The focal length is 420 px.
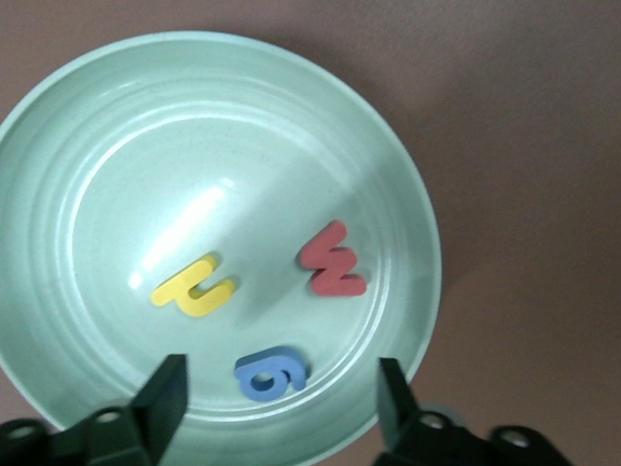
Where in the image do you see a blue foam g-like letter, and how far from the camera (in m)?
(273, 373), 0.205 m

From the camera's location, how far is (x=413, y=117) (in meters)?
0.186

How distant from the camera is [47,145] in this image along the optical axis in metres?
0.175

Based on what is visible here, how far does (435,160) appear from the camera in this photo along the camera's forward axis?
7.50 inches

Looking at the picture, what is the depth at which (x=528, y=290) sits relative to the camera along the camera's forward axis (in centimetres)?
20.5

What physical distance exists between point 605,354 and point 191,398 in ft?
0.700

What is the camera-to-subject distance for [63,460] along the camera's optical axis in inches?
4.01

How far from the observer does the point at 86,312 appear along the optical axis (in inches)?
7.98

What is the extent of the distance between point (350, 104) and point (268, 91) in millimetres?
36

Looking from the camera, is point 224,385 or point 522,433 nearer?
point 522,433

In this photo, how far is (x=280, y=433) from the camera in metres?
0.209

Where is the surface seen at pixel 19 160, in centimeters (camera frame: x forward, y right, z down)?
(17.2, -12.1, -3.0)

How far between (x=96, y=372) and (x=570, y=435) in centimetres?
25.0

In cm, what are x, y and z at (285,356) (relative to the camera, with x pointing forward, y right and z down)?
(20.3, -1.2, 6.0)

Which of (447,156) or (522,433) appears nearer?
(522,433)

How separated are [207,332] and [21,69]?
145 millimetres

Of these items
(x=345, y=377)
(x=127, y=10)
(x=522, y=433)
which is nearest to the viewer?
(x=522, y=433)

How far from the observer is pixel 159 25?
177 mm
